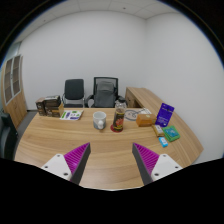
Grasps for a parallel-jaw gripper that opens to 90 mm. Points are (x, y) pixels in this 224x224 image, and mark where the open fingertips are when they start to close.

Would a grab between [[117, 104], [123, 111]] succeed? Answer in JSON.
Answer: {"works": false, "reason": "finger_hits_object"}

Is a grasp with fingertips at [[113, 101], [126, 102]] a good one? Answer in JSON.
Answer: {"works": false, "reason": "off_balance"}

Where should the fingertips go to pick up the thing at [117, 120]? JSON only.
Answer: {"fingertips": [[114, 106], [126, 106]]}

